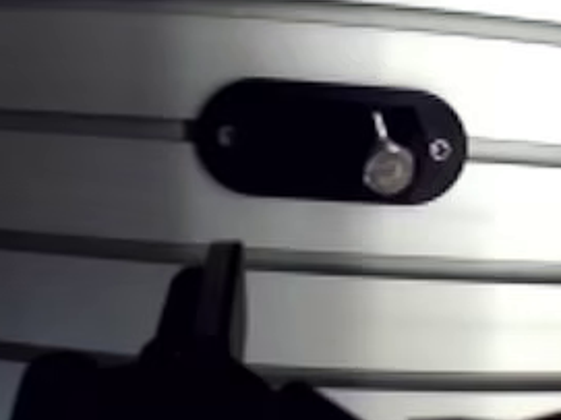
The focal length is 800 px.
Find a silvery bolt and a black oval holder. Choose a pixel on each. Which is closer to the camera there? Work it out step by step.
Silvery bolt: at (386, 166), depth ≈ 26.3 cm
Black oval holder: at (297, 141), depth ≈ 30.1 cm
Comparison: 26.3 < 30.1
Closer: silvery bolt
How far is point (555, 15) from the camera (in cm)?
30.7
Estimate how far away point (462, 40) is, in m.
0.31
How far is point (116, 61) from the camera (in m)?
0.31
